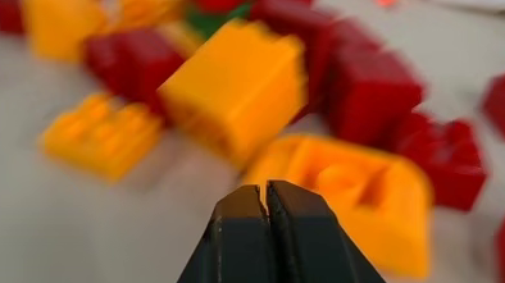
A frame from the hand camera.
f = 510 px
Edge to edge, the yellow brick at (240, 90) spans 49mm.
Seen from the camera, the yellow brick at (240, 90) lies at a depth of 167mm.
